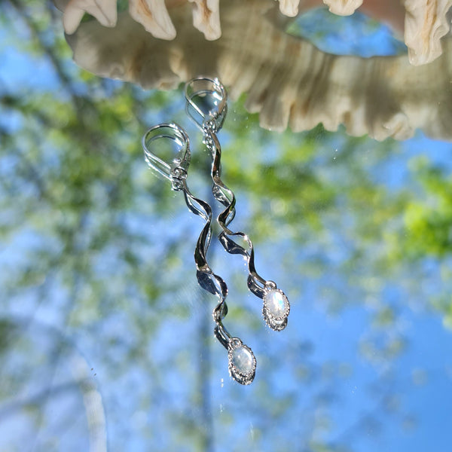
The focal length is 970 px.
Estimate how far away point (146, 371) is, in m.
0.195
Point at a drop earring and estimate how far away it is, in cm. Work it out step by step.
Pixel: (203, 270)
Edge pixels: (160, 125), (246, 383)
Size in pixels = √((246 - 160)² + (383 - 125)²) = 272 px
True size ≈ 5.9 cm
Distance from the camera = focal length × true size / size in pixels = 970 × 5.9 / 272 = 21.0 cm
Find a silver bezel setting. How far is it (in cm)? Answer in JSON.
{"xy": [234, 369], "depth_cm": 19.1}
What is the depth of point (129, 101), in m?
0.230
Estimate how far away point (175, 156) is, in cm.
22.3
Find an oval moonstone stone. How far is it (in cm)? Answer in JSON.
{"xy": [276, 303], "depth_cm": 19.6}
